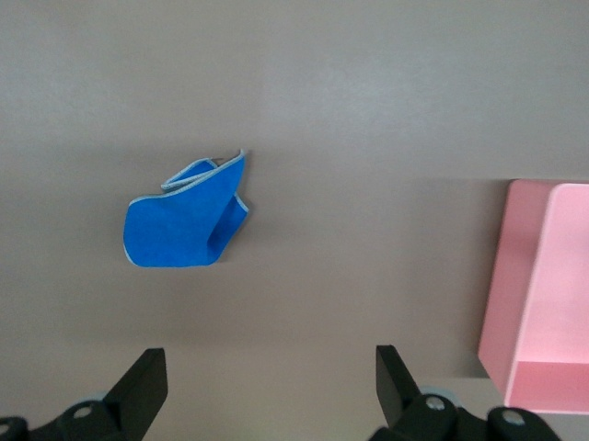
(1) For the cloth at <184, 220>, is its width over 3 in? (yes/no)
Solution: Yes.
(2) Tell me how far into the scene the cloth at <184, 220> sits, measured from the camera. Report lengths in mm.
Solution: Around 497 mm.
